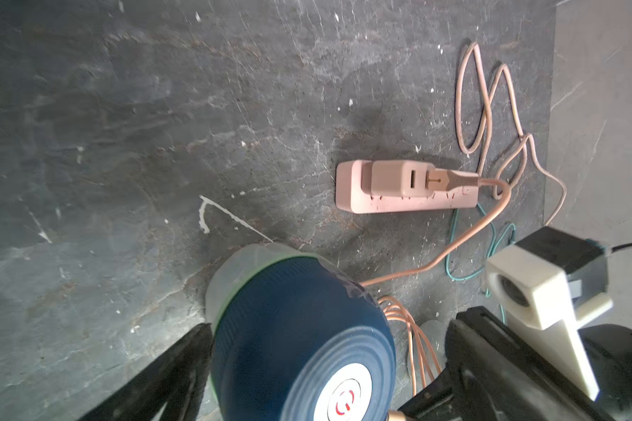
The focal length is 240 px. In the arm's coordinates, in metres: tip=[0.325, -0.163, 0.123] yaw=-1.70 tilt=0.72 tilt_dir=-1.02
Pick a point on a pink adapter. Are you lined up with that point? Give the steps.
Pink adapter: pixel (384, 185)
Going straight down, the gripper lands at: (328, 338)
Offset right in the picture ≈ 0.089 m
Offset up in the picture ≈ 0.060 m
Picture right, in the arm's axes = (cos(yaw), sin(yaw)) = (cos(-1.70), sin(-1.70)) = (-0.129, -0.992)
Picture up, in the arm's axes = (-sin(yaw), cos(yaw)) = (0.992, -0.129)
Move = offset right × picture right + offset up × picture up = 0.089 × (-0.129, -0.992) + 0.060 × (0.992, -0.129) = (0.048, -0.096) m
Goal = tip + move = (0.325, -0.163) + (0.048, -0.096) = (0.373, -0.259) m
Distance to move = √(0.048² + (-0.096)²) = 0.107 m
Lined up (within 0.02 m)? 0.107 ≥ 0.02, so no
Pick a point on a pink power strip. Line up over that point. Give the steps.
Pink power strip: pixel (356, 200)
Going straight down, the gripper lands at: (328, 338)
Offset right in the picture ≈ 0.085 m
Offset up in the picture ≈ 0.048 m
Picture right, in the arm's axes = (cos(yaw), sin(yaw)) = (cos(-1.70), sin(-1.70)) = (-0.129, -0.992)
Picture up, in the arm's axes = (-sin(yaw), cos(yaw)) = (0.992, -0.129)
Move = offset right × picture right + offset up × picture up = 0.085 × (-0.129, -0.992) + 0.048 × (0.992, -0.129) = (0.037, -0.091) m
Goal = tip + move = (0.325, -0.163) + (0.037, -0.091) = (0.362, -0.254) m
Distance to move = √(0.037² + (-0.091)²) = 0.098 m
Lined up to begin with (within 0.02 m)? 0.098 ≥ 0.02, so no
